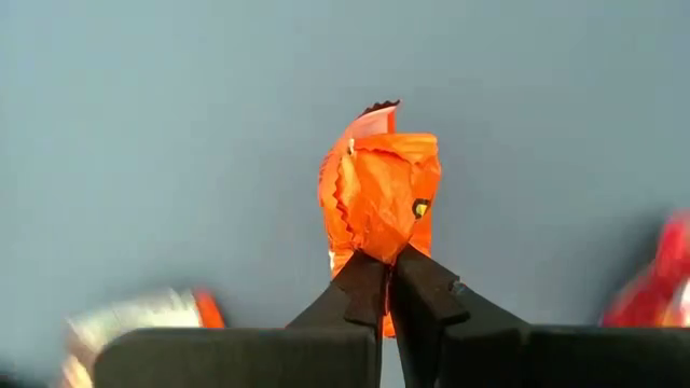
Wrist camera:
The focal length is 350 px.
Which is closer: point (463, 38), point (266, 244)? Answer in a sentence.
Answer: Of point (463, 38) and point (266, 244), the lower depth value goes to point (463, 38).
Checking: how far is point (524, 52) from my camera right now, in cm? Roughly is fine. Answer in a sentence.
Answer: From the look of it, point (524, 52) is 12 cm from the camera.
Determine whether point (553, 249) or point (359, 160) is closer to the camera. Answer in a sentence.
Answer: Measured from the camera, the closer of point (553, 249) and point (359, 160) is point (359, 160).
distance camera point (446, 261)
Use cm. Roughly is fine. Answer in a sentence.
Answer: From the lens, point (446, 261) is about 14 cm away.
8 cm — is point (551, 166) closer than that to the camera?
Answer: no
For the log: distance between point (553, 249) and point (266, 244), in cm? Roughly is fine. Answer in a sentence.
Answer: The vector from point (553, 249) to point (266, 244) has a length of 12 cm.
